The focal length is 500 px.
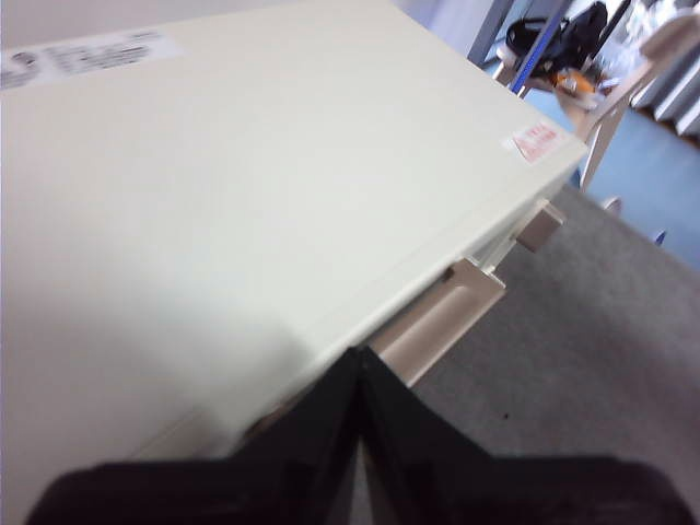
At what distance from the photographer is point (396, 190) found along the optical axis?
245 millimetres

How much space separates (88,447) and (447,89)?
0.923 ft

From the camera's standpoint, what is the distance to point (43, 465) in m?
0.13

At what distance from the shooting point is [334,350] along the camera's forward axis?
180 mm

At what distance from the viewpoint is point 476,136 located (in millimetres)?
297

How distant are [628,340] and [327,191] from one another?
42.9 cm

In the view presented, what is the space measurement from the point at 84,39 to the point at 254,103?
0.294 feet

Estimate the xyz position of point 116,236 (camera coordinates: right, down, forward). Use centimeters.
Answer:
(-8.9, -1.0, 18.3)

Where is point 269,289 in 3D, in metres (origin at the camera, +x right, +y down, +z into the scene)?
(-0.033, 0.010, 0.187)

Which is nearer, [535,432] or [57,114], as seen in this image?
[57,114]

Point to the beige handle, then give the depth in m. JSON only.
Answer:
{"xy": [443, 322], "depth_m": 0.219}

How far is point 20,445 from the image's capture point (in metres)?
0.14

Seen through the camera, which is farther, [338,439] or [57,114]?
[57,114]

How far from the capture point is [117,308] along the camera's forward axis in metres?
0.17

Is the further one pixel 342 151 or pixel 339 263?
pixel 342 151

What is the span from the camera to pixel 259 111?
252 mm

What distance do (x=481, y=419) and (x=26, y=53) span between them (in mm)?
387

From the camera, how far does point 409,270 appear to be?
0.700 feet
